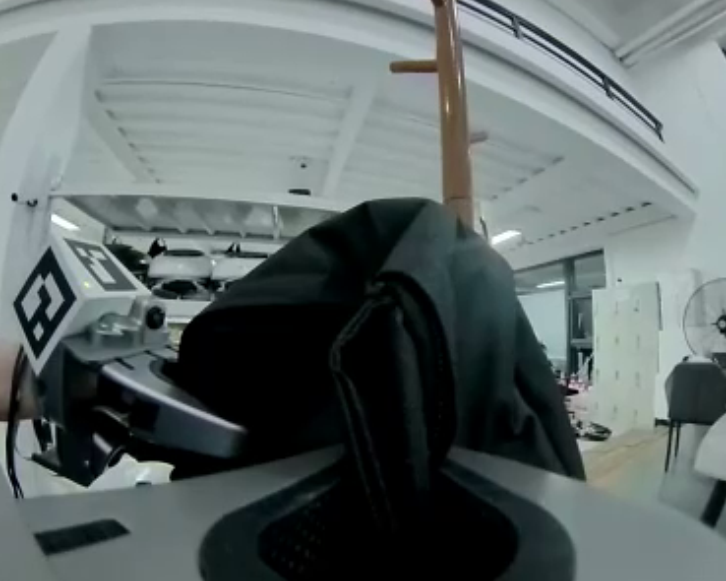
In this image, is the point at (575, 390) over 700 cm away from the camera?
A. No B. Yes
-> A
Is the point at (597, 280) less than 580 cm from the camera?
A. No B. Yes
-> B
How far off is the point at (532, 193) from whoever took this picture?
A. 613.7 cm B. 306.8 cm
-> B
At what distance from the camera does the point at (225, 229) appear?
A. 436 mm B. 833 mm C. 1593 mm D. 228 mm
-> C
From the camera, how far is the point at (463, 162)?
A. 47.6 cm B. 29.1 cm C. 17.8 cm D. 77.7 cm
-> B
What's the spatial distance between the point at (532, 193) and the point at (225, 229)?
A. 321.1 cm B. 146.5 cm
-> A
